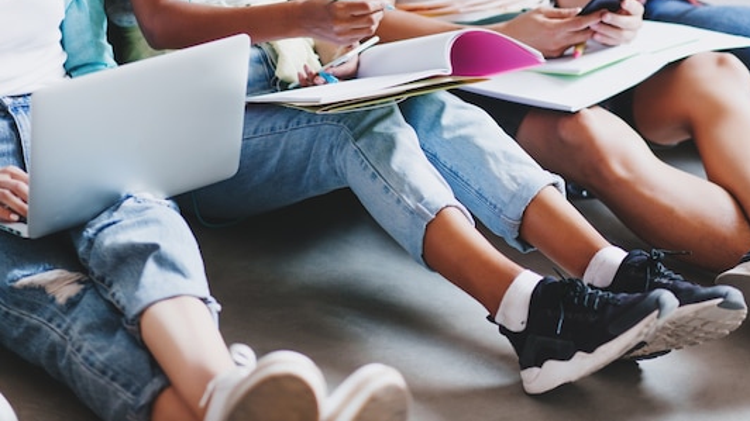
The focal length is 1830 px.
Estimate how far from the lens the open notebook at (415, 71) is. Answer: 2.36 metres
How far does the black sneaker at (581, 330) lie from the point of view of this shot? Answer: 2.15 metres
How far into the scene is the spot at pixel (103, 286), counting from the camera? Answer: 2.11 metres
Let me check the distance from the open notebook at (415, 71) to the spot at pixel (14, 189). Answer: 0.53 metres
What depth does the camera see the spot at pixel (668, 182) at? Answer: 2.49 metres
